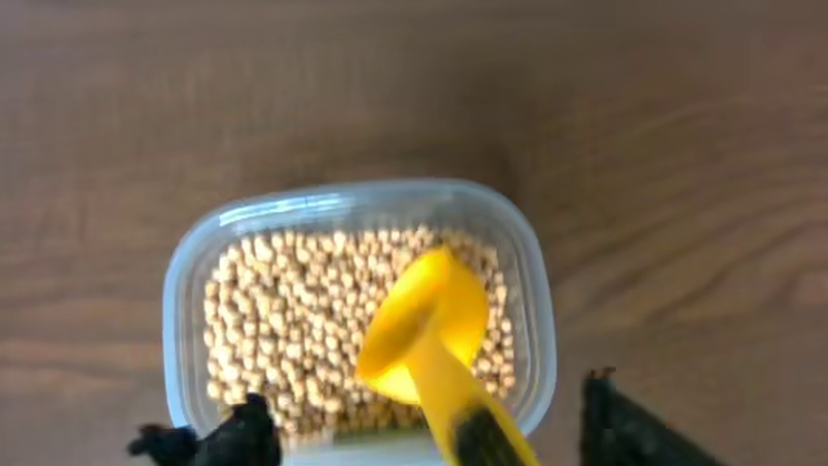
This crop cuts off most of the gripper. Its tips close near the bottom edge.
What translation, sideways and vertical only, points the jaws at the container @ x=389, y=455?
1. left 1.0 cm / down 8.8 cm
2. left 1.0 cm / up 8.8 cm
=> 1
